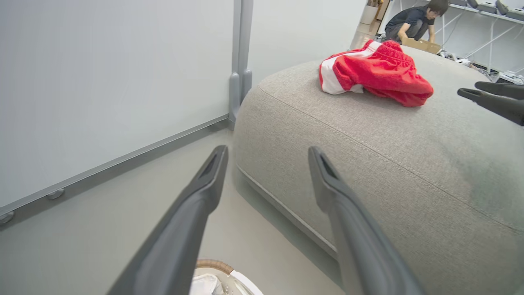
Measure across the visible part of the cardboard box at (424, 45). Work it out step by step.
Real size: about 35.7 cm
Edges: (403, 39), (439, 50)
Apparent size = sqrt((439 - 403)^2 + (50 - 39)^2) = 38 px
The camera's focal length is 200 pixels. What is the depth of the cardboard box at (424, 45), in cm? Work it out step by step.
Depth = focal length * real size / apparent size = 200 * 35.7 / 38 = 187.9 cm
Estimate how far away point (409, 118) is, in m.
0.335
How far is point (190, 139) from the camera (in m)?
0.739
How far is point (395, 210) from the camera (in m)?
0.283
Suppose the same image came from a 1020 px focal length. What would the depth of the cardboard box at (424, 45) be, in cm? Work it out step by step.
Depth = focal length * real size / apparent size = 1020 * 35.7 / 38 = 958.3 cm
